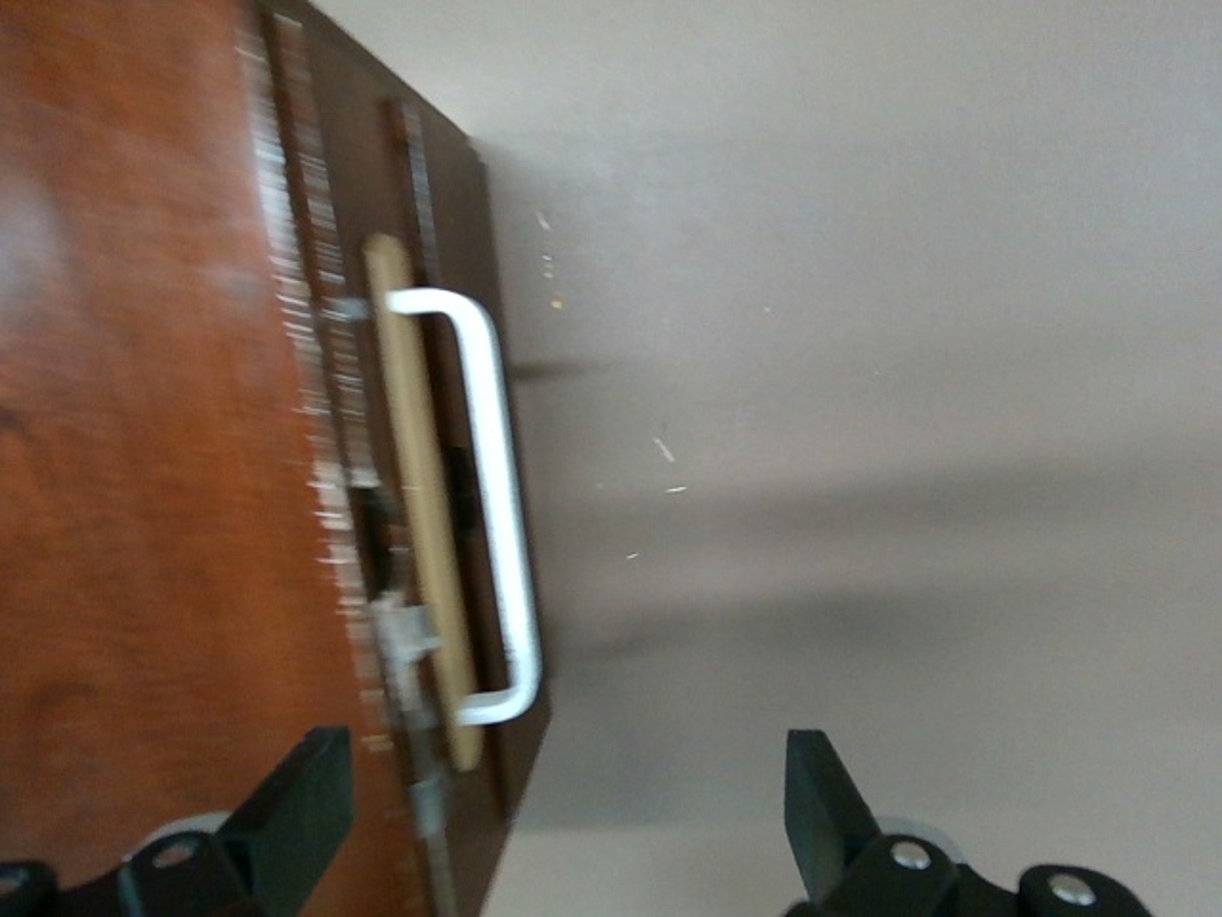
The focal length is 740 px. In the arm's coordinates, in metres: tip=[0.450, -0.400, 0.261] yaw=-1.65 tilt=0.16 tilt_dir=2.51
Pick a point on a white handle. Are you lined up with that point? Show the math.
White handle: pixel (485, 707)
Going straight down, the gripper lands at: (638, 470)
Offset right in the picture: about -0.047 m
Offset up in the picture: about -0.050 m
Picture right, in the arm's axes = (cos(yaw), sin(yaw)) = (cos(-1.65), sin(-1.65)) = (-0.079, -0.997)
Picture up, in the arm's axes = (-sin(yaw), cos(yaw)) = (0.997, -0.079)
Move = offset right * picture right + offset up * picture up = -0.047 * (-0.079, -0.997) + (-0.050) * (0.997, -0.079) = (-0.046, 0.051) m
Target = tip + move = (0.450, -0.400) + (-0.046, 0.051) = (0.404, -0.349) m
Length of the move = sqrt((-0.046)^2 + 0.051^2) = 0.069 m
Lined up (within 0.02 m)? 0.069 >= 0.02, so no
